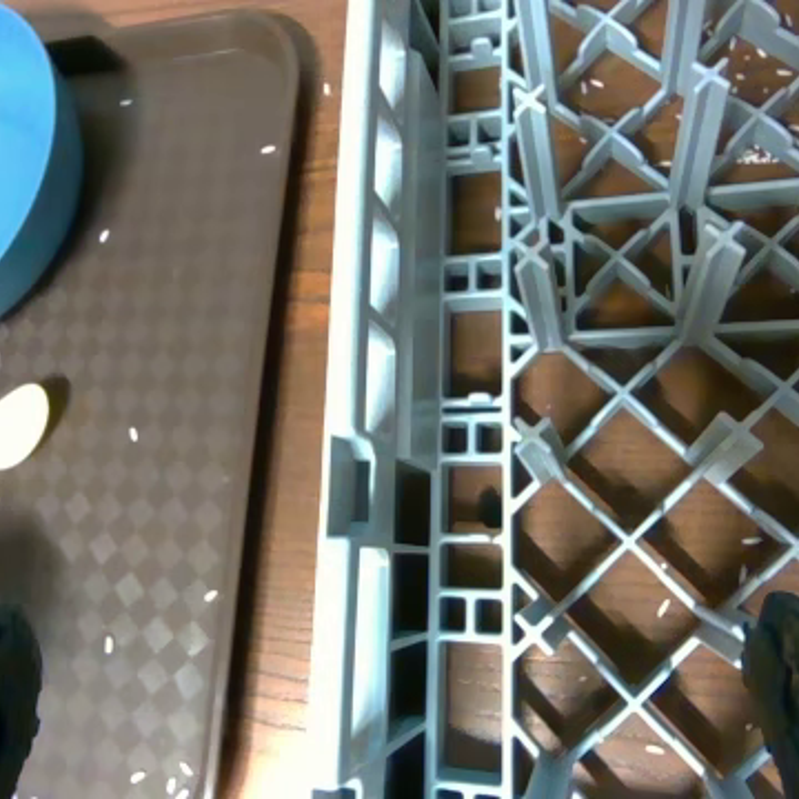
**Question:** Ignoring left-right and up-down, how far ahead of the fingers along the tool axis is the yellow spoon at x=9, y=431 (m)? Format: JSON
**Answer:** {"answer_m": 0.247}

**Question:** Do I correct left or right to get aligned with the dark brown serving tray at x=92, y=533? Format: JSON
**Answer:** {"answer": "left"}

**Question:** What is the fingertip distance to the grey pegged dishwasher rack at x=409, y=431 (m)? Format: JSON
**Answer:** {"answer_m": 0.164}

**Question:** what sideways move puts the gripper in line with the yellow spoon (m)? Format: JSON Positive means right.
**Answer:** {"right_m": -0.187}

